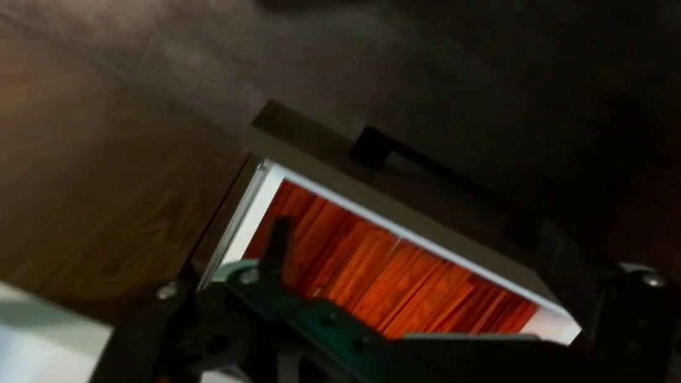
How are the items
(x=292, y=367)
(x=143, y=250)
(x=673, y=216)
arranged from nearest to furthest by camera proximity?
(x=292, y=367) → (x=143, y=250) → (x=673, y=216)

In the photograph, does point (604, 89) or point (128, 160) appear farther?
point (604, 89)

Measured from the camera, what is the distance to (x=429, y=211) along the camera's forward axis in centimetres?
40.6

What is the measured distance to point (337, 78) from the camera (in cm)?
120.5

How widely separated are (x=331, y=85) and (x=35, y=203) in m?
0.835

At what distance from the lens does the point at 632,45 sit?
1.180 meters

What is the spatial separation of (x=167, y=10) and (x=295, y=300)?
1.218 metres

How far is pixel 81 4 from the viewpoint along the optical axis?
1124 mm

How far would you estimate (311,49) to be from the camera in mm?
1178

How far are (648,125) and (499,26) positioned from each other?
0.500m

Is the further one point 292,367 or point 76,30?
point 76,30

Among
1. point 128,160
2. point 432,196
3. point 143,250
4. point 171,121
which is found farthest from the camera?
point 171,121

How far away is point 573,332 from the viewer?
1.501ft

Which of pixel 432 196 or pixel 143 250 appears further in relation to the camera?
pixel 143 250

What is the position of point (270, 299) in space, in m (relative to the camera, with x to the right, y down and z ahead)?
(-0.016, 0.025, 0.106)

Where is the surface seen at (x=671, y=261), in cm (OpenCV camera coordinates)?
(75.7, 16.1, 106.7)

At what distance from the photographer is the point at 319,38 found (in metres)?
1.168

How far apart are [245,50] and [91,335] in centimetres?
93.0

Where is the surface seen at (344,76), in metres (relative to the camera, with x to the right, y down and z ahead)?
(0.011, -0.305, 1.204)

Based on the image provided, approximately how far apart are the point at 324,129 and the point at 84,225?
0.952 ft

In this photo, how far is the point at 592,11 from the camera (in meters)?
1.151

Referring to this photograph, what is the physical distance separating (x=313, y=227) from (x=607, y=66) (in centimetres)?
107.3

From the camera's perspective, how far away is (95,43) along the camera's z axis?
1.158m
